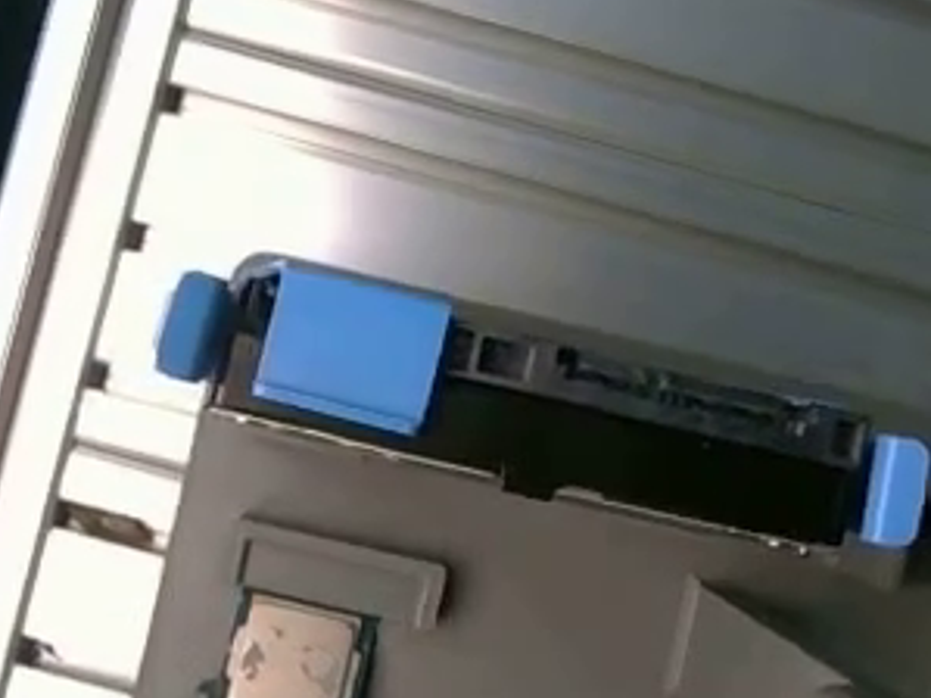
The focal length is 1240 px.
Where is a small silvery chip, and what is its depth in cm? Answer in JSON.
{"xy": [297, 659], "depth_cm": 33.0}
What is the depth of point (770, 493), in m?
0.190
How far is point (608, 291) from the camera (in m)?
0.346
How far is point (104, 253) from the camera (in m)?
0.341
